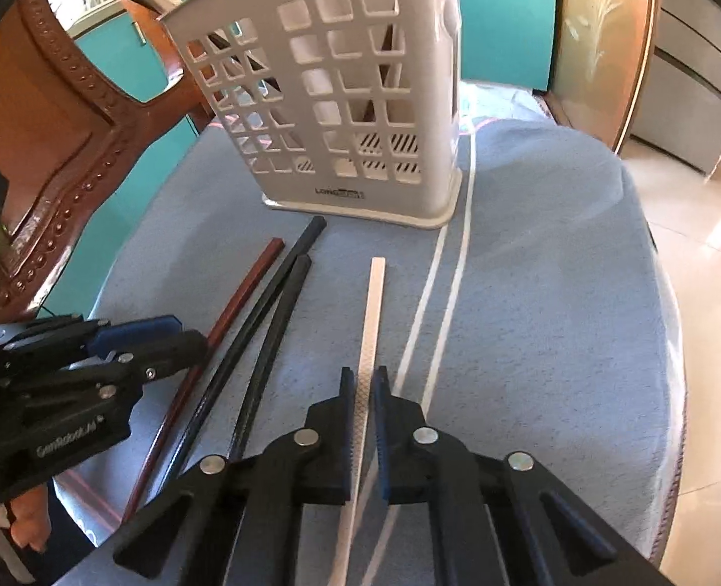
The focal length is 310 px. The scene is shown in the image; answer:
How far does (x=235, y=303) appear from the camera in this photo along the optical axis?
0.16 meters

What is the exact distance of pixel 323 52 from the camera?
0.324 ft

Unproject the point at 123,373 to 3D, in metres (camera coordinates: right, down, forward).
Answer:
(-0.081, 0.027, 0.080)

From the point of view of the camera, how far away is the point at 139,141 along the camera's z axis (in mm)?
185

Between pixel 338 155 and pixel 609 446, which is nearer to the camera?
pixel 609 446

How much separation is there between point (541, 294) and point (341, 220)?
0.392 ft

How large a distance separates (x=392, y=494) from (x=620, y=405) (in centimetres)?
11.5

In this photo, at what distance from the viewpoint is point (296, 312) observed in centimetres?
15.3

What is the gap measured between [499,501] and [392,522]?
0.06 metres

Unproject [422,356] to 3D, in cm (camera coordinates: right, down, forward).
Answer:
(2.7, 2.7, 13.0)

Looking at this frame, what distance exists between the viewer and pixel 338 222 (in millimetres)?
181

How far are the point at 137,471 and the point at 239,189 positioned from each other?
0.21m

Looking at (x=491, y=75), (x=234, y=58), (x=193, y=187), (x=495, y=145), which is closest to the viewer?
(x=234, y=58)

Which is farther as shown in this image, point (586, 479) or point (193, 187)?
point (193, 187)

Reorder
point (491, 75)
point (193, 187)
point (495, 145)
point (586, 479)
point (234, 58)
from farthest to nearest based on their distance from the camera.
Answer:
point (491, 75), point (193, 187), point (495, 145), point (234, 58), point (586, 479)

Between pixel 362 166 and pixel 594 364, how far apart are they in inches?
5.99

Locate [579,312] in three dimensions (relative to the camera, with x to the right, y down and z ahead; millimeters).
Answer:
(107, 9, 123)

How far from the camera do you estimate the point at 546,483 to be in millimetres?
54

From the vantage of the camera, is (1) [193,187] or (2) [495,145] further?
(1) [193,187]

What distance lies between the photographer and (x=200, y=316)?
16.3 centimetres

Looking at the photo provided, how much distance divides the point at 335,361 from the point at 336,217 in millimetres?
91

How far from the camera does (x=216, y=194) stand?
0.22 meters

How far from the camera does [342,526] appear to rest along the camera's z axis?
97 mm
